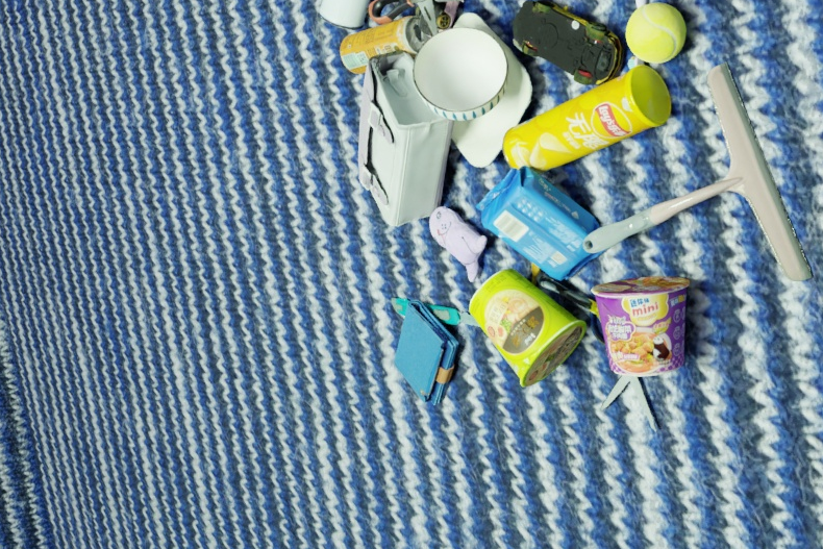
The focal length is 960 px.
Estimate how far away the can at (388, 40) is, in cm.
133.9
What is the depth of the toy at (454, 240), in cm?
132.5
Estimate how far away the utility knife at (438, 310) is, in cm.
139.2
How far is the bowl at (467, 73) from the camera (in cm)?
118.3
